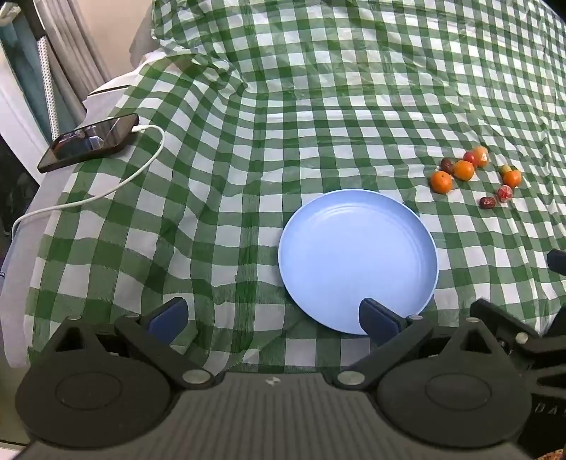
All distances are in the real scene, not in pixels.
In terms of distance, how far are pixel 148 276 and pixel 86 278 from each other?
0.066 m

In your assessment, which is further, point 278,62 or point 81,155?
point 278,62

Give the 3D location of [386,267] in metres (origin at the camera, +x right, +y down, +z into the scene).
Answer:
(0.139, 0.041, 0.305)

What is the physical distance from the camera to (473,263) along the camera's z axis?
0.284 meters

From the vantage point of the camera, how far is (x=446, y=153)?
0.408m

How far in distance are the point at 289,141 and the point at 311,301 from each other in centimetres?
30.4

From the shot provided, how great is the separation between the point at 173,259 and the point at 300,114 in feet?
1.303

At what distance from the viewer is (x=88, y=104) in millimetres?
346

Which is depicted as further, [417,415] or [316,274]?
[316,274]

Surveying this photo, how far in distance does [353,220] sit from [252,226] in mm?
139

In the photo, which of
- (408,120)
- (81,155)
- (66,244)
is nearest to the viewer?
(66,244)

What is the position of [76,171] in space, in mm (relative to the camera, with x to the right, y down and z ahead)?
(-240, -77, 244)

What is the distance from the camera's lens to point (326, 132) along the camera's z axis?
470mm

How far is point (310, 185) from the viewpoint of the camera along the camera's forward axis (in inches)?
15.65

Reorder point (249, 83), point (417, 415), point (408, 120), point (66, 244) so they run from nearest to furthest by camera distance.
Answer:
point (417, 415) → point (66, 244) → point (408, 120) → point (249, 83)

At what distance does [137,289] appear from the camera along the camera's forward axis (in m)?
0.219

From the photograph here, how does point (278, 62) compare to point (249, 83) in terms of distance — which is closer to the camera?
point (278, 62)

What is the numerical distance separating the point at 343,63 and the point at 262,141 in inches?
11.09

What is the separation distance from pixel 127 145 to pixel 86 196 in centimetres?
9.0

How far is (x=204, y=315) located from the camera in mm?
260

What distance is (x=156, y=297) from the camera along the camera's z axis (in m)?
0.243

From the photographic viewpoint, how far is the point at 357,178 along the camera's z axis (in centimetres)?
39.4

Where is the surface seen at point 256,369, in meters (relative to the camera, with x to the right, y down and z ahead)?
(-0.020, 0.145, 0.256)
